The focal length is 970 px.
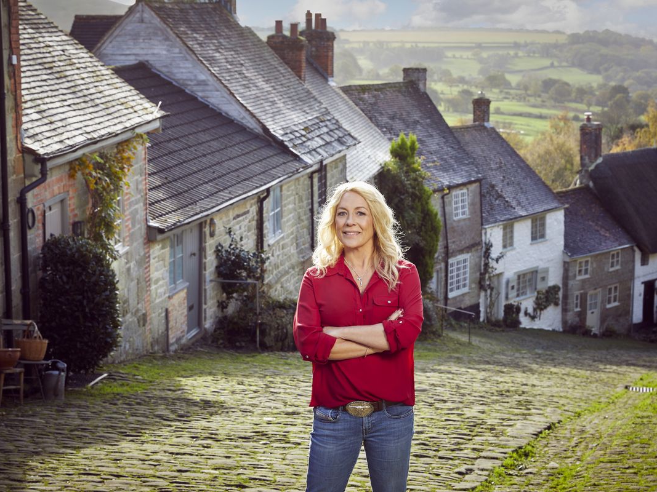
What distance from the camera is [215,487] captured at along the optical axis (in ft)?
25.2

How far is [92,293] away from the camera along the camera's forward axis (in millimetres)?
11849

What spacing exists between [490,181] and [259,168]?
18442 mm

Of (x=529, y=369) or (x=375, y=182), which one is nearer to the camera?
(x=529, y=369)

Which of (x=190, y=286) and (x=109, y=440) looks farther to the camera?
(x=190, y=286)

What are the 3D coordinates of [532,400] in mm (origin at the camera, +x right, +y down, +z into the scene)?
(2870, 2174, 13659)

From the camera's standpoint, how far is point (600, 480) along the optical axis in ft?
28.2

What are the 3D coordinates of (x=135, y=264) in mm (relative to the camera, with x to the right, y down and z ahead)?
(-2919, 284, 14685)

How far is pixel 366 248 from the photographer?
593 centimetres

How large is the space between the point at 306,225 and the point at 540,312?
16.6 metres

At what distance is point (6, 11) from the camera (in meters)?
11.3

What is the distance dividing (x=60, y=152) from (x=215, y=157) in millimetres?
7916

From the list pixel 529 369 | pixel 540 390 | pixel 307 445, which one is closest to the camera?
pixel 307 445

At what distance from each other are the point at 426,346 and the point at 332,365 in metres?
17.7

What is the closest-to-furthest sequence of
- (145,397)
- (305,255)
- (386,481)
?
1. (386,481)
2. (145,397)
3. (305,255)

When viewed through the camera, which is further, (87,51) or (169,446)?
(87,51)

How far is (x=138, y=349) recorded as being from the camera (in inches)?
583

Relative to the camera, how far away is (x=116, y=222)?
45.8ft

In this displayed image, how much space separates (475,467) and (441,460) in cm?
39

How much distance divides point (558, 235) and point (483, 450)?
29.3 m

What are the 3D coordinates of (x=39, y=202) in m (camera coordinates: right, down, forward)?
(-3.56, -0.54, 12.00)

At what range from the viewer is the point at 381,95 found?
36.3m

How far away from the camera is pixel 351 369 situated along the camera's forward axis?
5660 millimetres
